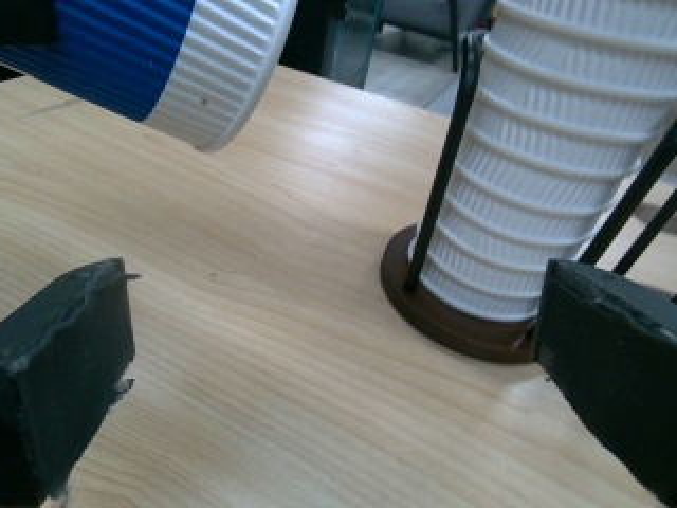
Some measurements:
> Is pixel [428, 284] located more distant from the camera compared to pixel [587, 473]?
yes
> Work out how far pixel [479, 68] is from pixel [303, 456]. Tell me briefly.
Roughly 16.6 centimeters in a straight line.
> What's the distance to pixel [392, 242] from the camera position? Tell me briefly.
Looks like 27.9 centimeters.
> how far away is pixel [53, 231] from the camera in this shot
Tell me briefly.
The camera is 24.5 centimeters from pixel [53, 231].
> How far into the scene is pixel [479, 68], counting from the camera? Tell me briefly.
Its depth is about 18.7 centimeters.
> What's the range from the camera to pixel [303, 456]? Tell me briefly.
It's roughly 17.6 centimeters from the lens.
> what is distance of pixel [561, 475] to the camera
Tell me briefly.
Roughly 19.4 centimeters from the viewpoint.
